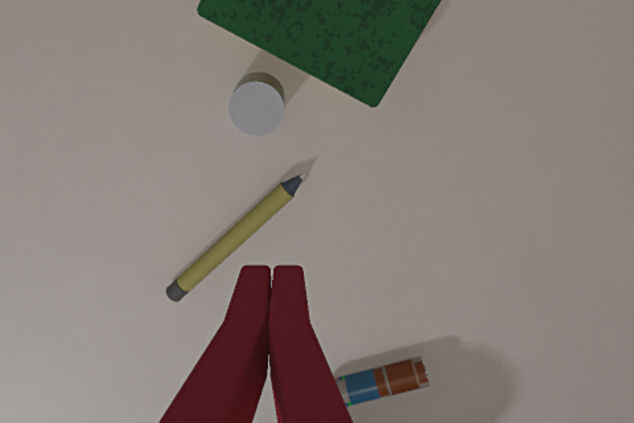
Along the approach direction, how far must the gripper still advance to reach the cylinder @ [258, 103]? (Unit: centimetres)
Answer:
around 12.0 cm
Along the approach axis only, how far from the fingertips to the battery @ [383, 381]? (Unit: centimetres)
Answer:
around 12.9 cm
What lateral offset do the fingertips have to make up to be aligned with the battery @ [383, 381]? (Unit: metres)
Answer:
right: 0.068 m
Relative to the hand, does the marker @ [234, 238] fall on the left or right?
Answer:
left
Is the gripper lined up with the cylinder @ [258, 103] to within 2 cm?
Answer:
no
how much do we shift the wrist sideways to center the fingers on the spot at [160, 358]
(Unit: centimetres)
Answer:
left: 9.4 cm
